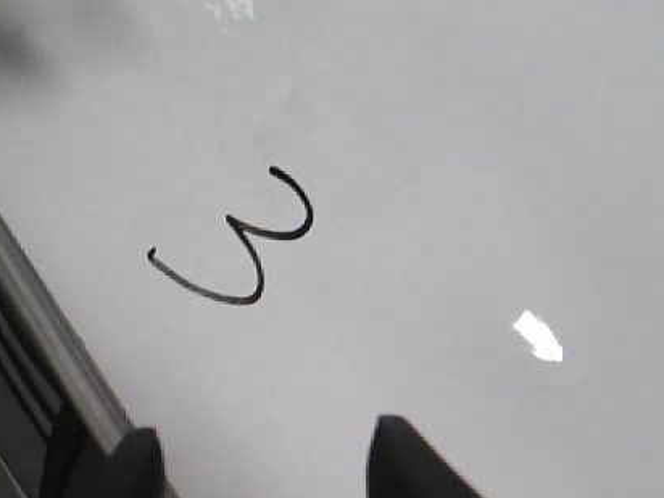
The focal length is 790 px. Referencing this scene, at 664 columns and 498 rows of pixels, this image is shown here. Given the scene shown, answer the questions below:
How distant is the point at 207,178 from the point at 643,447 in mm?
201

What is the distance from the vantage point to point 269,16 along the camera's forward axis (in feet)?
1.115

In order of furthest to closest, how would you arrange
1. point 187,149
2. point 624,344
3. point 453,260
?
point 187,149 → point 453,260 → point 624,344

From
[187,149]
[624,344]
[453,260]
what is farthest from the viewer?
[187,149]

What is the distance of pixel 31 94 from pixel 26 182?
4.4cm

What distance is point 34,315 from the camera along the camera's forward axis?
37.0 cm

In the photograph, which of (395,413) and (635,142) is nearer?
(635,142)

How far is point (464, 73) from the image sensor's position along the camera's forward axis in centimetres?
30.9

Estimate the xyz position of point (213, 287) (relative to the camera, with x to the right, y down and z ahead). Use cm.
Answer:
(-5.2, 1.7, 34.2)

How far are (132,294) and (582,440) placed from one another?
0.198 m

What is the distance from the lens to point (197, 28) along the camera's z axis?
35.2 cm

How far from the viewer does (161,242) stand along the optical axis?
352 mm

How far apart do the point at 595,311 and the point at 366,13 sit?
0.146 m

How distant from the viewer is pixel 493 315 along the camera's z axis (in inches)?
11.79

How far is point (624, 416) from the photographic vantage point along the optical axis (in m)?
0.282

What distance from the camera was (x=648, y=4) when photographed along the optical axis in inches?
11.36

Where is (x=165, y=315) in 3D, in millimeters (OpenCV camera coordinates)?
(-75, 30, 350)

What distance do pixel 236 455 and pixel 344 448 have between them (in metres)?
0.049

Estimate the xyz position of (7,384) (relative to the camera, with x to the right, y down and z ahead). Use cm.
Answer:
(-24.6, 10.3, 58.3)

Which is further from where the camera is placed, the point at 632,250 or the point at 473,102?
the point at 473,102

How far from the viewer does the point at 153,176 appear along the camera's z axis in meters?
0.356

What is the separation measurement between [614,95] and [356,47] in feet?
0.328

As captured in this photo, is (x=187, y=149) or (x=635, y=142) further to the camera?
(x=187, y=149)
